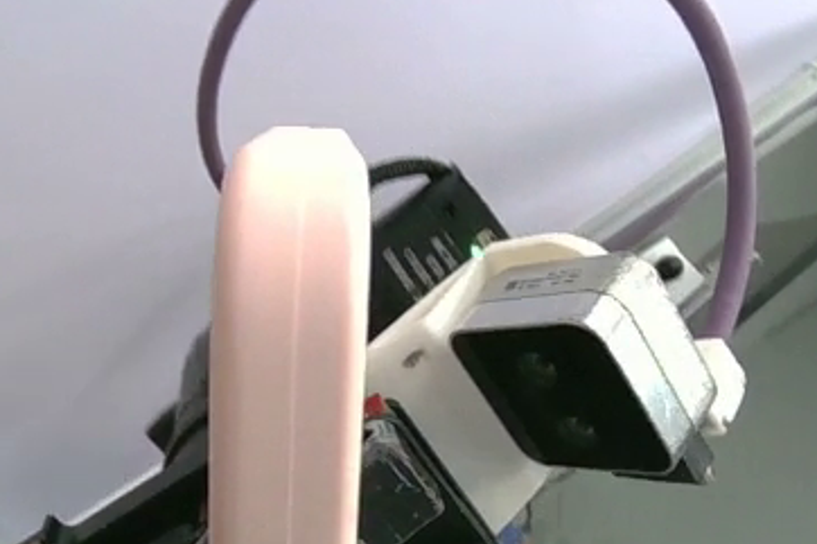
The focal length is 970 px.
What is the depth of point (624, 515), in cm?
319.0
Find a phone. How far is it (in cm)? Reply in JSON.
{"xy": [292, 213], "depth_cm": 7.4}
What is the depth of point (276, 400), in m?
0.076
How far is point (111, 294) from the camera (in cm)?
77.4
